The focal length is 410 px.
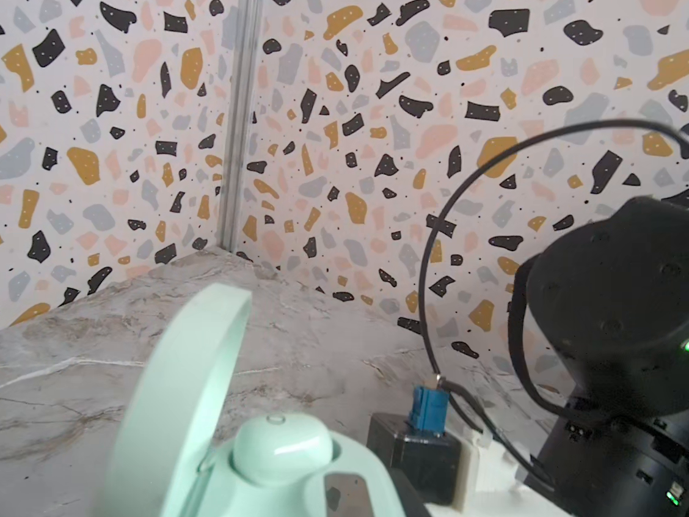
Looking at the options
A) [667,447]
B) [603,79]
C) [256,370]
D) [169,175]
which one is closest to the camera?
[667,447]

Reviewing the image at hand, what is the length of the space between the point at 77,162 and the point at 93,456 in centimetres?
37.3

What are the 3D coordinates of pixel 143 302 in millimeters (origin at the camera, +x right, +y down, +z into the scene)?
(-319, 65, 610)

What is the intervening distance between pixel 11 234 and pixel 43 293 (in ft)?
0.339

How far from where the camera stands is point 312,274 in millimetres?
872

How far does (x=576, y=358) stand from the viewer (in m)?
0.170

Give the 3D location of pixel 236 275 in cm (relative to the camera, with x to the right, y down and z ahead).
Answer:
(-21.0, 3.3, 76.0)

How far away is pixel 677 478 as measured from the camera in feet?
0.651

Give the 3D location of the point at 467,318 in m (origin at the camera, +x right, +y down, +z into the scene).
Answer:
(0.215, 0.102, 0.772)

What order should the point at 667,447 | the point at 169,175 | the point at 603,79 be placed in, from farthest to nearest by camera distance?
the point at 169,175
the point at 603,79
the point at 667,447

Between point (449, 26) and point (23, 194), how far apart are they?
0.653 meters

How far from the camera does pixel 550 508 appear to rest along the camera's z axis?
194mm

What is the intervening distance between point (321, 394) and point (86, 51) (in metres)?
0.521

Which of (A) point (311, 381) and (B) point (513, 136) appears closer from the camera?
(A) point (311, 381)

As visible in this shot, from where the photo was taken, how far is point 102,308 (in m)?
0.572

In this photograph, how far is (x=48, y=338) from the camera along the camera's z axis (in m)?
0.487

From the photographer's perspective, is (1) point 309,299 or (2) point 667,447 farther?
(1) point 309,299

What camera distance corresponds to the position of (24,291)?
52.0 cm

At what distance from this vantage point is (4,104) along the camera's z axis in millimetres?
429

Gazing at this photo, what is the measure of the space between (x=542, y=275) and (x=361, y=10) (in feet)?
2.118

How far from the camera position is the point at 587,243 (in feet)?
0.623

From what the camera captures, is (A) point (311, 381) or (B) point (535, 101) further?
(B) point (535, 101)

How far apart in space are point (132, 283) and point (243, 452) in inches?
26.19
